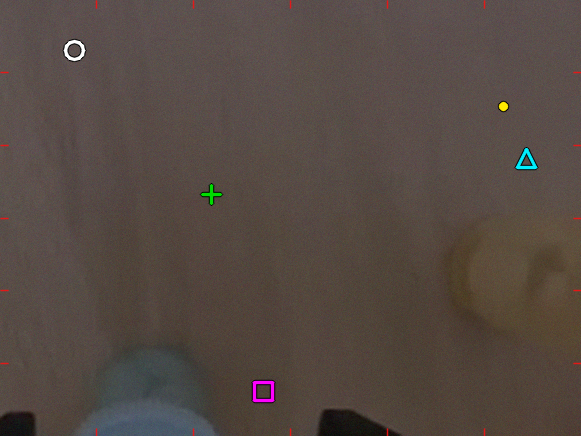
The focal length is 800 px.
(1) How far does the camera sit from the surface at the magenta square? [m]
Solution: about 0.160 m
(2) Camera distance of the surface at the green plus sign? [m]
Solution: about 0.158 m
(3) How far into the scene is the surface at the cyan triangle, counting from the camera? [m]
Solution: about 0.168 m
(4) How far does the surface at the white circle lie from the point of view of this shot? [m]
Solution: about 0.153 m
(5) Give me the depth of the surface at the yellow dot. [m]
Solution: about 0.167 m
